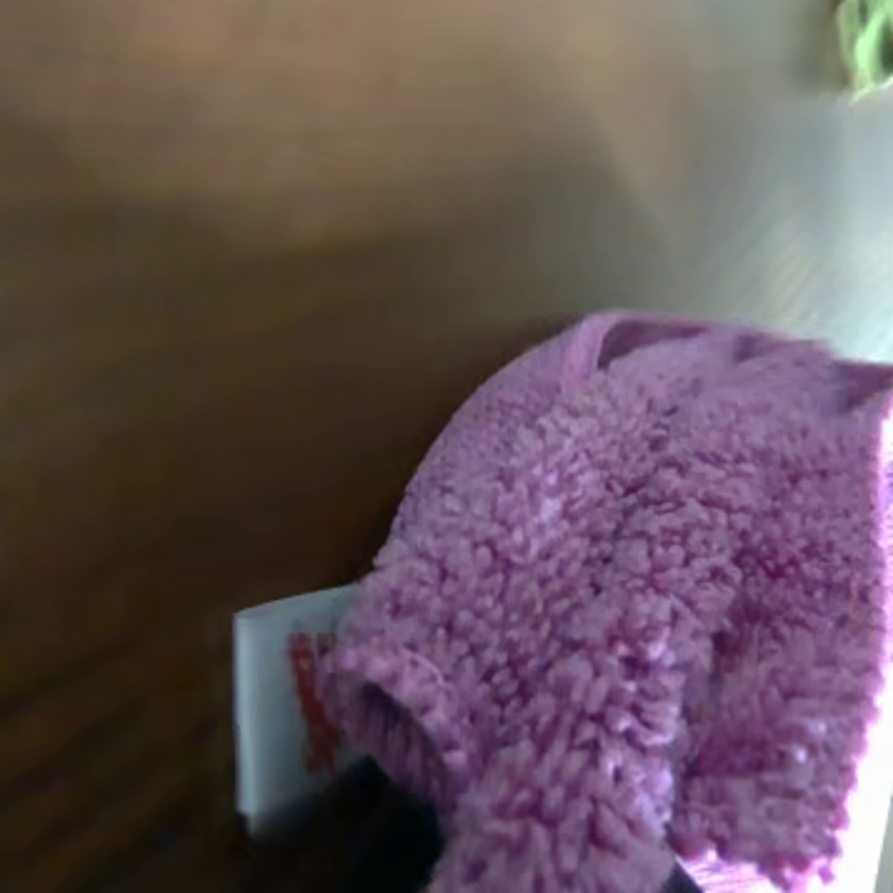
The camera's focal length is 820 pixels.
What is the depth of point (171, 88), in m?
0.072
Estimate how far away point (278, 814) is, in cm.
8.7
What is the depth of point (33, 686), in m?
0.064
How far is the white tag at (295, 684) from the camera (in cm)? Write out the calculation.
Real span ~ 2.4 cm
Edges: (294, 599), (297, 809)
Span in pixels = sqrt((297 - 294)**2 + (809 - 599)**2) = 210 px
Distance = focal length * real span / span in pixels = 820 * 2.4 / 210 = 9.4 cm
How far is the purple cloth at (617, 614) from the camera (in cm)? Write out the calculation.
Real span ~ 5.2 cm
Edges: (376, 566), (886, 668)
Span in pixels = sqrt((886 - 376)**2 + (668 - 566)**2) = 520 px
Distance = focal length * real span / span in pixels = 820 * 5.2 / 520 = 8.2 cm
